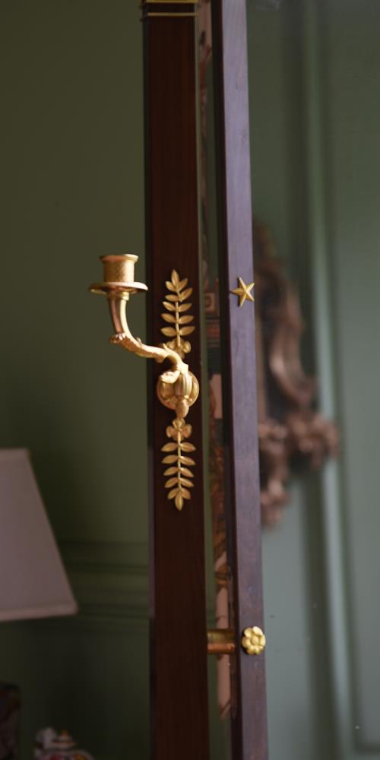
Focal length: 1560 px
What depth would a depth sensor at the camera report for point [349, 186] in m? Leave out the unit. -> 1.76
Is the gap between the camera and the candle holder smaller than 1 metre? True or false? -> False.
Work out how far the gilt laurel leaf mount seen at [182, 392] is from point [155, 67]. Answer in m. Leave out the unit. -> 0.35
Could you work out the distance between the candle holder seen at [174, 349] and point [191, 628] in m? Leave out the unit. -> 0.29
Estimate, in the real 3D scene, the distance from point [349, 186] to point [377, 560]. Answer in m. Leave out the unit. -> 0.42
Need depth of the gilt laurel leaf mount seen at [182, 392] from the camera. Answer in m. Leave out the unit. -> 1.62
